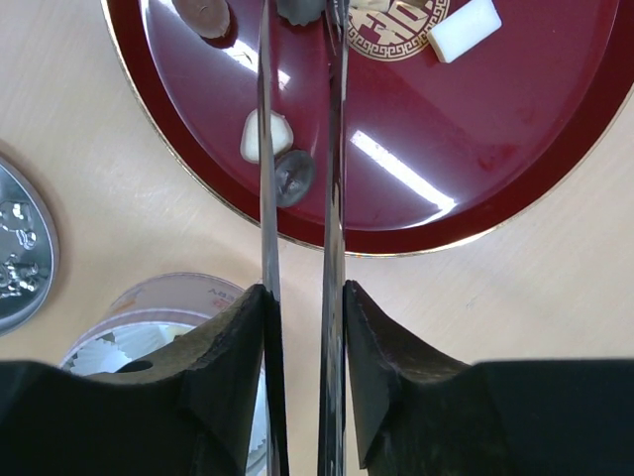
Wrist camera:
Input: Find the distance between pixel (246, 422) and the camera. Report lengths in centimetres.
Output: about 9.6 cm
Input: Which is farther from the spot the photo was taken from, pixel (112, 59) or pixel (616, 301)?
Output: pixel (616, 301)
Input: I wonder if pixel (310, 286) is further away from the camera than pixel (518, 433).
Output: yes
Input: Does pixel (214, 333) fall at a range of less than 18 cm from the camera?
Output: yes
